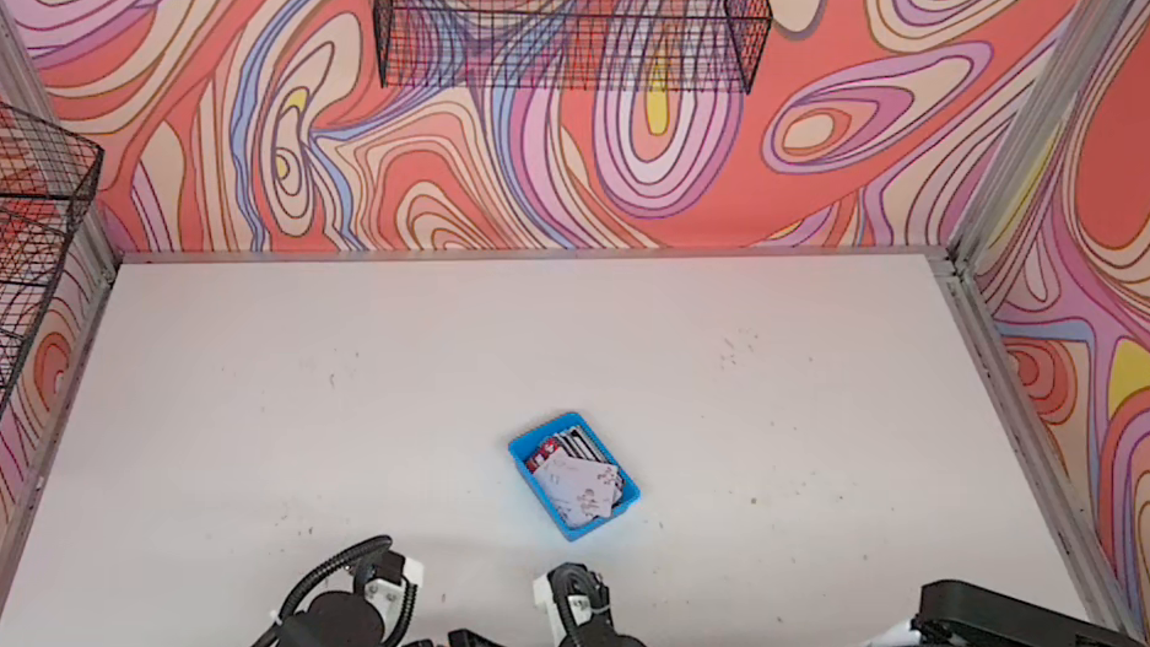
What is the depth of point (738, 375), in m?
1.125
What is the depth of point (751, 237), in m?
1.274
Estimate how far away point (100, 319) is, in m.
1.196
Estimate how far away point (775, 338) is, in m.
1.159
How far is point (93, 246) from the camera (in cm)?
122.5
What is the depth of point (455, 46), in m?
1.052
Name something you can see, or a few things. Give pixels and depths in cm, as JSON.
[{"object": "blue plastic tray", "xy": [522, 449], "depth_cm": 100.8}, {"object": "white VIP card", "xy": [586, 490], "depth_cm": 95.5}, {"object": "stack of cards in tray", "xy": [571, 449], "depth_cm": 99.3}]
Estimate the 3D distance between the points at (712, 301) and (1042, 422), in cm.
43.0
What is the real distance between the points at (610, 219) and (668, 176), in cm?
10.1
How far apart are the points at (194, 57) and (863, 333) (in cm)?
89.5
